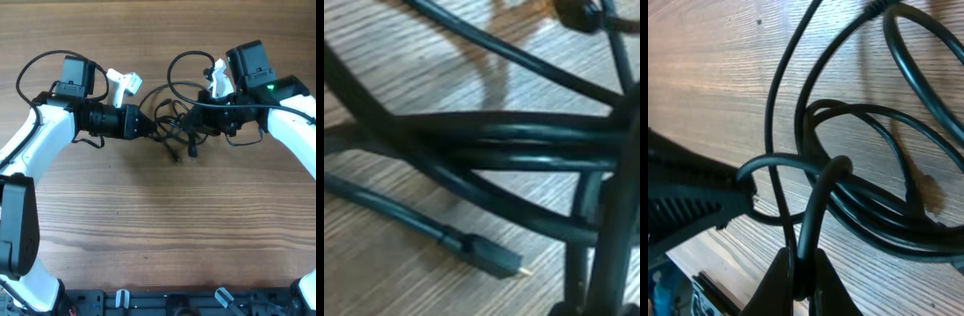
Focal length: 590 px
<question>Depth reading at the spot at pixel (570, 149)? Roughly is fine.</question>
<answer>0.11 m</answer>
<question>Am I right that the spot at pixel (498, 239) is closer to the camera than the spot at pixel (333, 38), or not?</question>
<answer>no</answer>
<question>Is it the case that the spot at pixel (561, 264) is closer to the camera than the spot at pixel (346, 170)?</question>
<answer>no</answer>
